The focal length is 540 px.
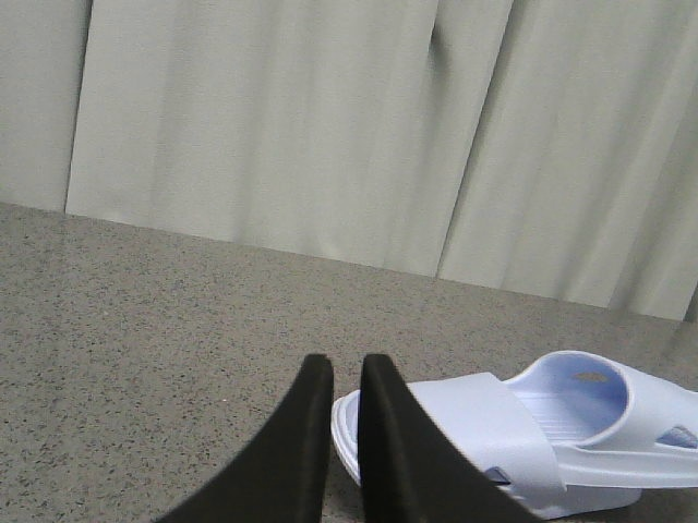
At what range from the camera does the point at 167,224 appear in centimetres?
61.1

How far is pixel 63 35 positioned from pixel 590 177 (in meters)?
0.61

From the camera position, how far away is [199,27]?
1.775 ft

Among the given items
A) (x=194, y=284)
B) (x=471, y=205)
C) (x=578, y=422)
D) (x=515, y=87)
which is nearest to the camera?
(x=578, y=422)

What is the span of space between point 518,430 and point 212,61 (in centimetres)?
44.9

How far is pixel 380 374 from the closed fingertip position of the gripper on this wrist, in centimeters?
1.8

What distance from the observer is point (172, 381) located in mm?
374

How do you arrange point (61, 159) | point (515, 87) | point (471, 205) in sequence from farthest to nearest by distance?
point (471, 205) > point (515, 87) > point (61, 159)

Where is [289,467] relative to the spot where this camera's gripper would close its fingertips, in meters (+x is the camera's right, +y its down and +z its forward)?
(-0.008, -0.003, -0.045)

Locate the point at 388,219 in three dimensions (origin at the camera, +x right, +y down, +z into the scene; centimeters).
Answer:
(4.8, -2.5, 65.6)

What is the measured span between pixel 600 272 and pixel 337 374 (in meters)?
0.47

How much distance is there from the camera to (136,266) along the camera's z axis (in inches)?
20.32

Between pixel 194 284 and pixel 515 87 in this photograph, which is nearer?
pixel 194 284

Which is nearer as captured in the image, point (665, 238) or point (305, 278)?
point (305, 278)

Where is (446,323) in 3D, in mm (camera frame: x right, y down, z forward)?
(103, 89, 573)

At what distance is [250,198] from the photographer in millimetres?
622

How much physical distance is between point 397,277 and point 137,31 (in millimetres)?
387

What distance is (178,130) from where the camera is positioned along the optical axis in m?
0.57

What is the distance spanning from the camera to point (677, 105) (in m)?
0.66

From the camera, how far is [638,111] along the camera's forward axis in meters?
0.66

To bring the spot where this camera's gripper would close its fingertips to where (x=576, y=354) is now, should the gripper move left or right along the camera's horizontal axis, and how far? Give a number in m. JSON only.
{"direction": "right", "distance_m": 0.160}

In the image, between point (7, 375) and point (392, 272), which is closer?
point (7, 375)

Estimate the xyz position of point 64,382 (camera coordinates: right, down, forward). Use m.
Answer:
(-0.183, 0.092, 0.348)

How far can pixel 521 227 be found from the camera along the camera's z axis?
694 mm

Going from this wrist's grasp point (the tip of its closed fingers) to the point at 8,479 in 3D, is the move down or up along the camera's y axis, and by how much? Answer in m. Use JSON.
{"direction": "down", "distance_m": 0.088}

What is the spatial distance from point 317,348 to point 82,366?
0.594 ft

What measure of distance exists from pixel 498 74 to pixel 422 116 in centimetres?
9.7
